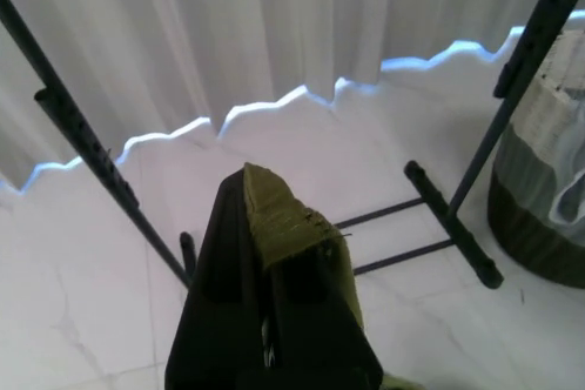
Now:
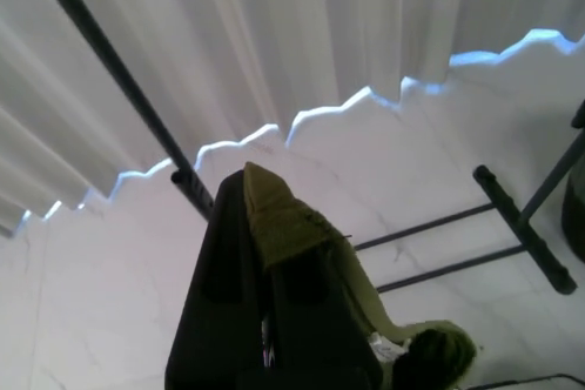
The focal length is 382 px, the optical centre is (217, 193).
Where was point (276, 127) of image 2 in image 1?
[209, 121]
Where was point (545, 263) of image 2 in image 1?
[473, 257]
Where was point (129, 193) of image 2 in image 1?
[45, 186]
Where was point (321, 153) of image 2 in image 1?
[254, 148]
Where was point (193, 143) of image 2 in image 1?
[119, 134]
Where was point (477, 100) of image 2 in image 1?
[407, 102]
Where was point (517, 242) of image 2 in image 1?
[446, 236]
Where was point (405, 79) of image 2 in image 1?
[340, 79]
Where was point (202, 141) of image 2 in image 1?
[130, 132]
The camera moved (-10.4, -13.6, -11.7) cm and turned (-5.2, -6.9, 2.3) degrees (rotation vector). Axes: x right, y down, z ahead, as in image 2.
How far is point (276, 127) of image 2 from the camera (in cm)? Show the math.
Same point in image 1: (209, 121)
Lens distortion: small
Without the rotation = (209, 121) rotated by (5.2, 6.9, -2.3) degrees = (252, 83)
Shift in y = 83 - 127 = -44 px
Pixels from centre = 83 - 193 = -110 px
Depth = (focal length · move down - pixels from centre · move ahead) / shift = (382 · (-13.6) - (-110) · (-11.7)) / (-44) = (-5195.2 - 1287) / (-44) = -6482.2 / (-44) = 147.3 cm
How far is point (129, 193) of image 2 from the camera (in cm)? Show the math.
Same point in image 1: (45, 186)
Lens distortion: small
Without the rotation = (45, 186) rotated by (5.2, 6.9, -2.3) degrees = (96, 158)
Shift in y = 158 - 193 = -35 px
Pixels from centre = 158 - 193 = -35 px
Depth = (focal length · move down - pixels from centre · move ahead) / shift = (382 · (-13.6) - (-35) · (-11.7)) / (-35) = (-5195.2 - 409.5) / (-35) = -5604.7 / (-35) = 160.1 cm
